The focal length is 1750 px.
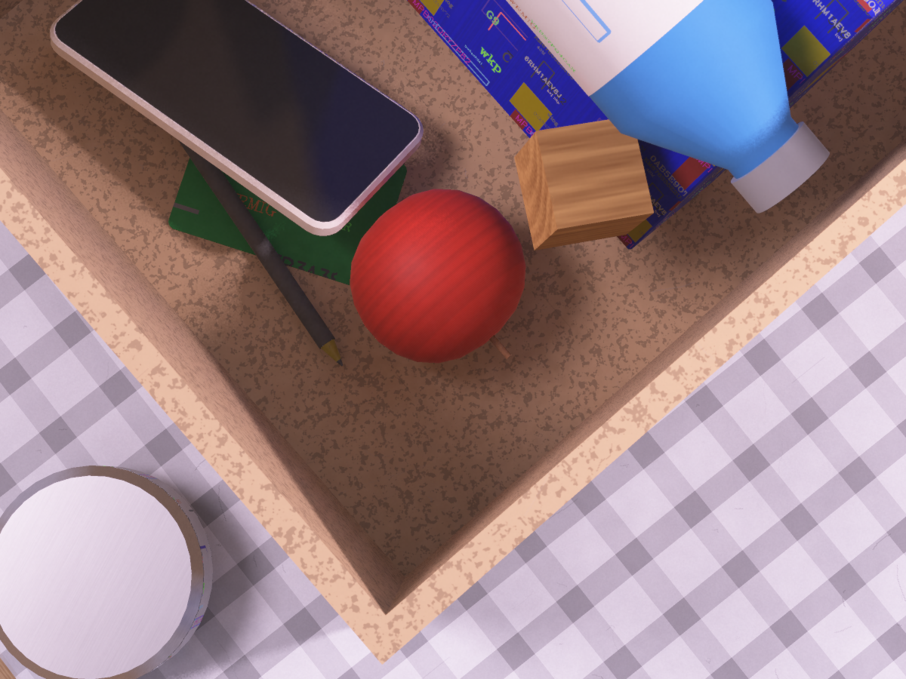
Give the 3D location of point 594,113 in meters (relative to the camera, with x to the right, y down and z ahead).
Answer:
(0.053, -0.084, 0.653)

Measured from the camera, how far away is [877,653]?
700mm

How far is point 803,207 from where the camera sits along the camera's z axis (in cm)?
71.2

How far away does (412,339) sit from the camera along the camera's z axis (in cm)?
65.4

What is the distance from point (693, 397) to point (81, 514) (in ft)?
0.81

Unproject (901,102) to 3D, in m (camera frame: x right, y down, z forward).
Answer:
(0.183, -0.097, 0.716)

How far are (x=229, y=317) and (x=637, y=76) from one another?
23.7 centimetres

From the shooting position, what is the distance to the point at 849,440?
0.71 m

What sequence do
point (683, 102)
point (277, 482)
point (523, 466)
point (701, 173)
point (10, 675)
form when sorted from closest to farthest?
point (277, 482)
point (683, 102)
point (701, 173)
point (523, 466)
point (10, 675)

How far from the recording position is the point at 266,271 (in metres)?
0.71

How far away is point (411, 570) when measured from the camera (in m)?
0.70

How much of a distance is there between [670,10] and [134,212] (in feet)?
0.89

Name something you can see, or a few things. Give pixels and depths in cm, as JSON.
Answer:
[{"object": "pen", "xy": [266, 254], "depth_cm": 70.2}, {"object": "phone", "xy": [246, 99], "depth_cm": 68.3}]

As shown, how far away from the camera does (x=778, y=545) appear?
0.70m

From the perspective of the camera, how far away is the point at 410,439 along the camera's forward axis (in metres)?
0.70

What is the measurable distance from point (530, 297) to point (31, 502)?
212 millimetres

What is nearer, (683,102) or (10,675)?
(683,102)

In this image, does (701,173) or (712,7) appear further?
(701,173)
